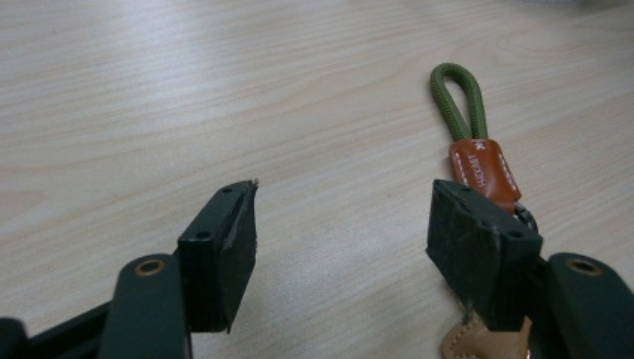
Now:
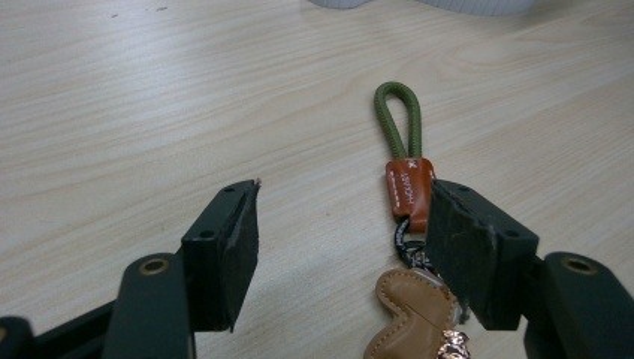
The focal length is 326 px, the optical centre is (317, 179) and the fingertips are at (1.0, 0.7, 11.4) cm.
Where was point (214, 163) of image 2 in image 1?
[262, 139]
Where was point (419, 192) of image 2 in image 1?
[490, 174]
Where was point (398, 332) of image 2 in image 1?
[477, 325]
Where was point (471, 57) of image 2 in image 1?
[528, 43]
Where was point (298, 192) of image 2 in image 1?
[355, 171]
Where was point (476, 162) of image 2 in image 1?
[544, 148]
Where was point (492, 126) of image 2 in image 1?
[558, 113]
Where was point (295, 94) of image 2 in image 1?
[346, 74]
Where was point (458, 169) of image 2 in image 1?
[525, 156]
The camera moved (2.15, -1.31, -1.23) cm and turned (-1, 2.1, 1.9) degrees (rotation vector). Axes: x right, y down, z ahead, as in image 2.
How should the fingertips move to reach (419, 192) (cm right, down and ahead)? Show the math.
Same point in image 1: (490, 174)
Lens distortion: small
Corrected for the turn = (490, 174) rotated by (1, -2.1, -1.9) degrees = (475, 163)
Shift in x = 475 - 419 = 56 px
Pixels from centre = 475 - 317 = 158 px
Depth = (focal length * move right - pixels from centre * move ahead) / shift = (326 * 2.15 - 158 * (-1.23)) / 56 = (700.9 - (-194.34)) / 56 = 895.24 / 56 = 16.0 cm
Right of the camera = (x - centre x) * depth / focal length = (419 - 317) * 16.0 / 326 = 5.0 cm
Down from the camera = (y - centre y) * depth / focal length = (192 - 179) * 16.0 / 326 = 0.6 cm
Offset = (right, down, depth) - fingertips = (5.0, 0.6, 16.0) - (1.0, 0.7, 11.4) = (4.0, -0.1, 4.6) cm
Between the fingers? no
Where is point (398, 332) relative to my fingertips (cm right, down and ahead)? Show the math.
Same point in image 1: (477, 325)
Lens distortion: small
Corrected for the turn = (477, 325) rotated by (1, -2.1, -1.9) degrees = (466, 311)
Shift in x = 466 - 398 = 68 px
Pixels from centre = 466 - 317 = 149 px
Depth = (focal length * move right - pixels from centre * move ahead) / shift = (326 * 2.15 - 149 * (-1.23)) / 68 = (700.9 - (-183.27)) / 68 = 884.17 / 68 = 13.0 cm
Right of the camera = (x - centre x) * depth / focal length = (398 - 317) * 13.0 / 326 = 3.2 cm
Down from the camera = (y - centre y) * depth / focal length = (332 - 179) * 13.0 / 326 = 6.1 cm
Offset = (right, down, depth) - fingertips = (3.2, 6.1, 13.0) - (1.0, 0.7, 11.4) = (2.2, 5.4, 1.6) cm
Between the fingers? no
